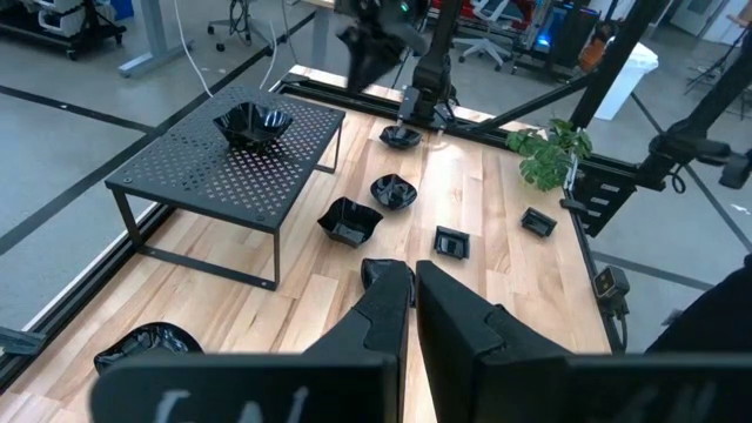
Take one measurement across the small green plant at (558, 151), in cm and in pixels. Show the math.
Real span: about 16.6 cm
Edge pixels: (519, 164), (591, 142)
Span in the image = sqrt((591 - 519)^2 + (164 - 142)^2) = 75 px
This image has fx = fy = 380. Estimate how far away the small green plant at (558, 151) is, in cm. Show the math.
Depth = focal length * real span / span in the image = 380 * 16.6 / 75 = 84.1 cm
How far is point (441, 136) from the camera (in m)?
0.95
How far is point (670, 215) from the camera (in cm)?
252.0
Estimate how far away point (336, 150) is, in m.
0.74
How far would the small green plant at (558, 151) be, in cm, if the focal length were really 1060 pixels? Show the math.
Depth = focal length * real span / span in the image = 1060 * 16.6 / 75 = 234.6 cm
